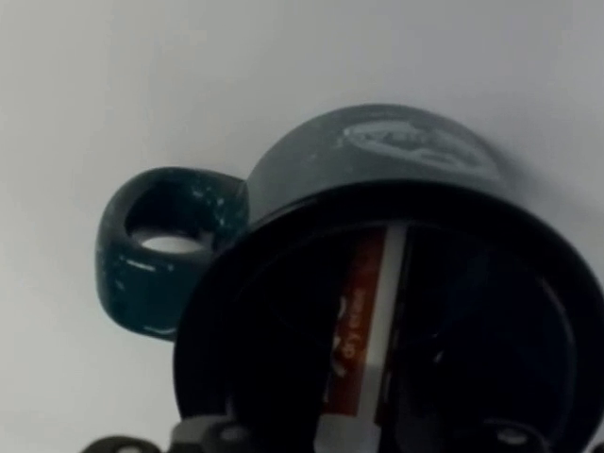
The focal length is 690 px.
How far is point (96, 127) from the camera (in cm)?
23.6
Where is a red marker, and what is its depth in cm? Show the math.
Pixel: (361, 333)
Opposite edges: (327, 385), (380, 392)
Apparent size = √((380 - 327)² + (392 - 385)²) = 53 px
True size ≈ 1.5 cm
Depth = focal length × true size / apparent size = 690 × 1.5 / 53 = 19.5 cm
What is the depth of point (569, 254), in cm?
15.7
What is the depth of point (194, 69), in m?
0.220
